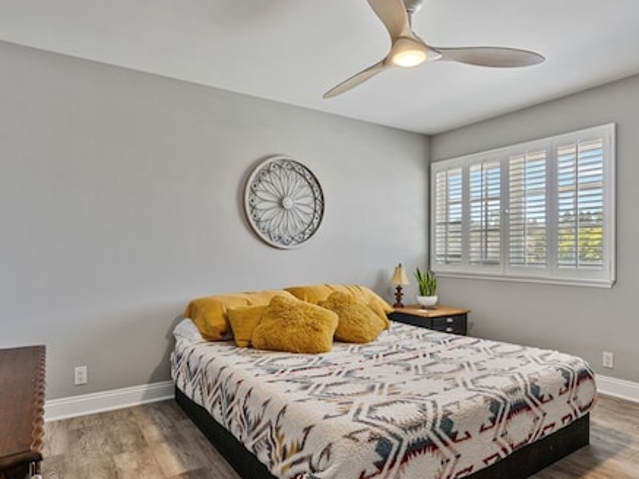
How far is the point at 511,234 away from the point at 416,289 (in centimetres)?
128

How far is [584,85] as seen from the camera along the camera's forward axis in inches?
140

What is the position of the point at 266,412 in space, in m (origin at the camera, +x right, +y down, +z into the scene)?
(-0.24, 0.80, 2.00)

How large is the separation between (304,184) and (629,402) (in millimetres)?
3255

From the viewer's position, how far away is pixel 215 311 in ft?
10.6

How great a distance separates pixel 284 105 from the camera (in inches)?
162

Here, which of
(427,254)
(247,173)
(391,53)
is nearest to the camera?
(391,53)

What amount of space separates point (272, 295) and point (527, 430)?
7.03 ft

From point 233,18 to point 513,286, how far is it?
3384 millimetres

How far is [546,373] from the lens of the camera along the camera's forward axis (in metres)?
2.33

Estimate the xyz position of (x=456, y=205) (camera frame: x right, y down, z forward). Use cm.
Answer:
(154, -38, 481)

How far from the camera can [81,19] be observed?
2.71 metres

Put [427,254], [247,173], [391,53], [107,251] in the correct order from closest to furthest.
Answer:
[391,53], [107,251], [247,173], [427,254]

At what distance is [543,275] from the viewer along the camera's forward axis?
12.9 ft

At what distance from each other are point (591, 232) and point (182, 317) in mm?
3466

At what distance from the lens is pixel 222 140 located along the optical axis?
3.79 metres

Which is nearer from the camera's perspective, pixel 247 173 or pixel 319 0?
pixel 319 0

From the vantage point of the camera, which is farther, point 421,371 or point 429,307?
point 429,307

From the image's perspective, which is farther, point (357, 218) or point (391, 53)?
point (357, 218)

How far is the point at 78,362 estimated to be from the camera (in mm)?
3187

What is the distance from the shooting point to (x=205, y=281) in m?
3.68

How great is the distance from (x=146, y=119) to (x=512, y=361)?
313cm

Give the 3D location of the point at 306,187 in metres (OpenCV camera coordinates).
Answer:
(-0.12, -0.50, 4.20)
